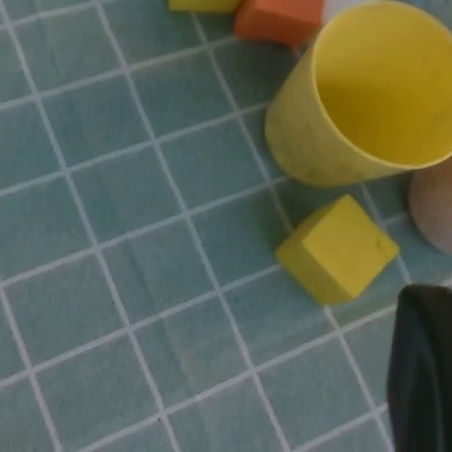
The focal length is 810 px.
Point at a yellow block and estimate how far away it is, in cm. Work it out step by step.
Position in the image: (338, 251)
Opposite edges: (303, 286), (370, 219)
Size in the image = √((370 − 303)² + (286 − 219)²) = 95 px
Actual size ≈ 4.6 cm
Distance = focal length × actual size / size in the image = 810 × 4.6 / 95 = 39.2 cm
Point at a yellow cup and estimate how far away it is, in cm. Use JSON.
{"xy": [379, 100], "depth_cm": 40.0}
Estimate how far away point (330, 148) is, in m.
0.35
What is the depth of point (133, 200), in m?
0.39
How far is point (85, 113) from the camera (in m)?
0.40
